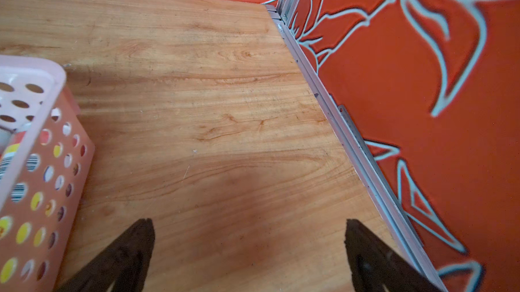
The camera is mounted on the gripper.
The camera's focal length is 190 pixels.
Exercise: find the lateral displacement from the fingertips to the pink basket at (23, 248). 12 centimetres to the left or so.
